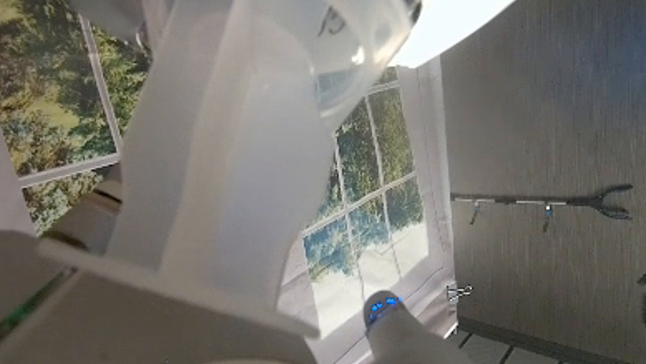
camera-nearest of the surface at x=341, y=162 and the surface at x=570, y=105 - the surface at x=341, y=162
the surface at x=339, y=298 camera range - 28.9 inches
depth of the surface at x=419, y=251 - 37.4 inches
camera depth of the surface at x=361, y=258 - 30.8 inches
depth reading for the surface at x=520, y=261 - 80.3 inches
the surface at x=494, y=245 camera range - 82.7 inches
